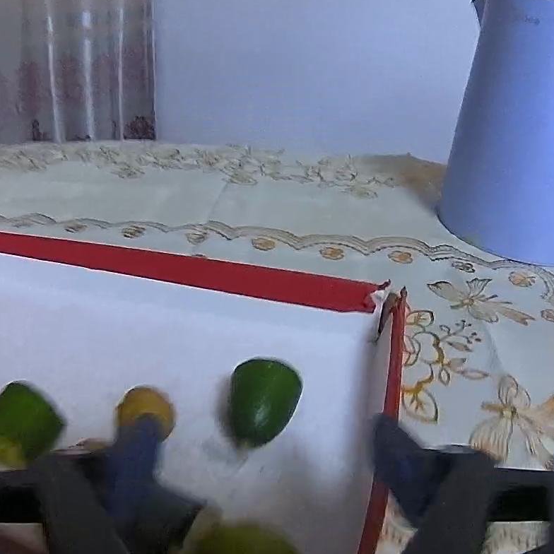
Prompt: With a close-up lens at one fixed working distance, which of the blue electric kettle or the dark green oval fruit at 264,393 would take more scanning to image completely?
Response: the blue electric kettle

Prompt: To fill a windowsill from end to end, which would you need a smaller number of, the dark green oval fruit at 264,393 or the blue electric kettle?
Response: the blue electric kettle

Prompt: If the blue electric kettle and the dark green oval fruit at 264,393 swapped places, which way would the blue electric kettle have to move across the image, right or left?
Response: left

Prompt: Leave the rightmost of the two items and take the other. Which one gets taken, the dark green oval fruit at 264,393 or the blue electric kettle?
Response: the dark green oval fruit

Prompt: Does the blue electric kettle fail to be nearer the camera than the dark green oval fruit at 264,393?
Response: yes

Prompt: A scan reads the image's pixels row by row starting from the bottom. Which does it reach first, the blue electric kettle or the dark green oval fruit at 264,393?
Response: the dark green oval fruit

